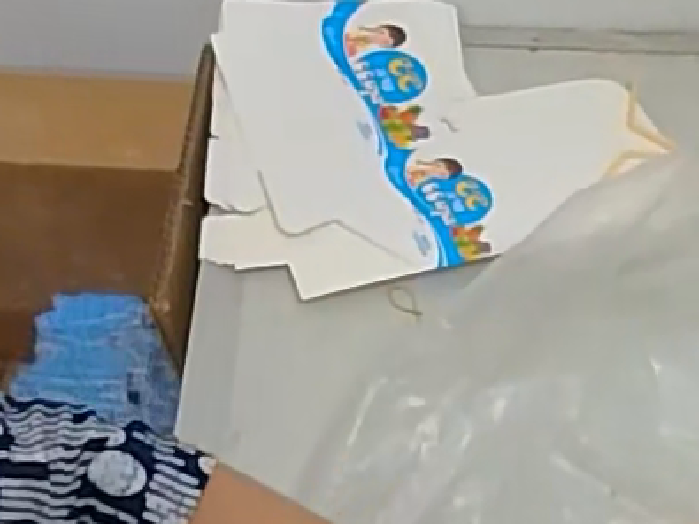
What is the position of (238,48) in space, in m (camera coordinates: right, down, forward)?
(-0.076, -0.146, 0.693)

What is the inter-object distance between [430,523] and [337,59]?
363 mm

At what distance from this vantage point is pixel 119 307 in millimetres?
901

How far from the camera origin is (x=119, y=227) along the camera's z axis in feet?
2.781

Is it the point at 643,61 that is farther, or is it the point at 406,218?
the point at 643,61

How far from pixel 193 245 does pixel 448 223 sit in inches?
5.83

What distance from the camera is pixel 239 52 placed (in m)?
0.694

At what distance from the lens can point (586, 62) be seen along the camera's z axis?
0.722 metres

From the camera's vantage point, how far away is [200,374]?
52.4cm

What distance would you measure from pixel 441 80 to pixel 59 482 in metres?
0.429

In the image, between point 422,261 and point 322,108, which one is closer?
point 422,261

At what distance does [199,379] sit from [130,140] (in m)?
0.336

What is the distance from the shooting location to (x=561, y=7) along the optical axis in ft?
2.799

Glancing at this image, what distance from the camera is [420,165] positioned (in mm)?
613

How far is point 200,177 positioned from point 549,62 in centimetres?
28.3

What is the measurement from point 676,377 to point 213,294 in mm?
254

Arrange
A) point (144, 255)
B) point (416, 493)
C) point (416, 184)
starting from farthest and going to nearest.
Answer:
point (144, 255) → point (416, 184) → point (416, 493)

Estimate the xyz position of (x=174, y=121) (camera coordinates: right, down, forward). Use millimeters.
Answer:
(-143, -115, 826)

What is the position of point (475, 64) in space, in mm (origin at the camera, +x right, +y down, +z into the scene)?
(93, -145, 734)

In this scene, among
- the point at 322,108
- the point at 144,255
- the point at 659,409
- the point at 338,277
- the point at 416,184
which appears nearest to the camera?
the point at 659,409

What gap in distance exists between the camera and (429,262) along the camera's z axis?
1.813 feet

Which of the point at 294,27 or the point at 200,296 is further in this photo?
the point at 294,27

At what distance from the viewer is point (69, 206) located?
831mm
